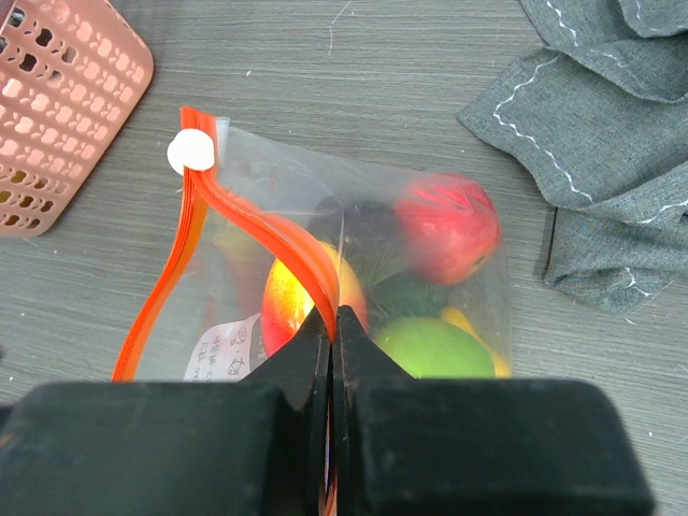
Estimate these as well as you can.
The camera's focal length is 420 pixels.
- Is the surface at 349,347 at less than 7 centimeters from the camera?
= nope
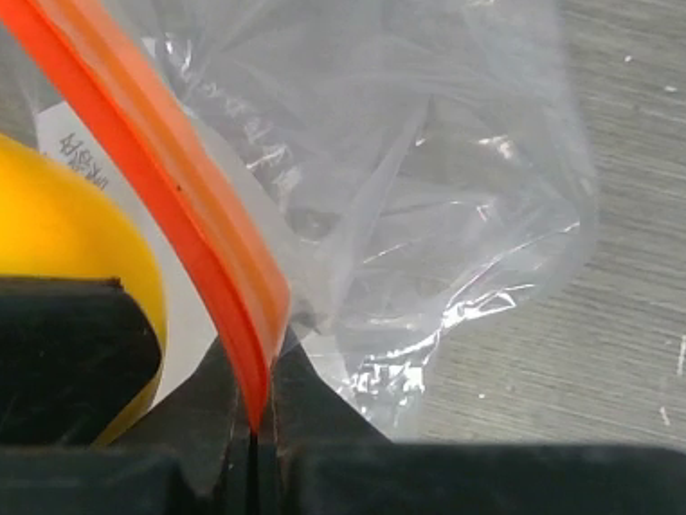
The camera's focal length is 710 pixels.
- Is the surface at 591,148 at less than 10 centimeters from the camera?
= nope
